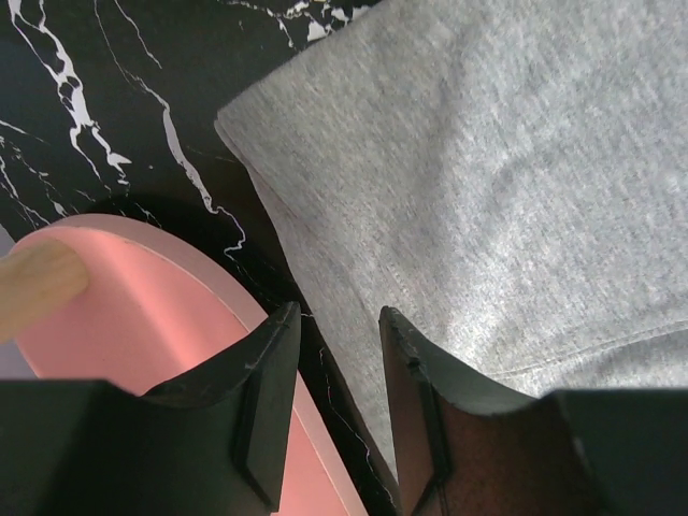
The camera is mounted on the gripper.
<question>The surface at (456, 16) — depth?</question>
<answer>about 13.0 cm</answer>
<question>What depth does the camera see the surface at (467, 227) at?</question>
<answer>about 16.1 cm</answer>
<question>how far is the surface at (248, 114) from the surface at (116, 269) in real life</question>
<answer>about 9.3 cm</answer>
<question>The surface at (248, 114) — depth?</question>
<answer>about 16.6 cm</answer>
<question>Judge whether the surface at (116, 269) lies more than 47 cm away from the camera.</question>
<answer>no</answer>
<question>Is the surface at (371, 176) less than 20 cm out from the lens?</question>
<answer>yes</answer>
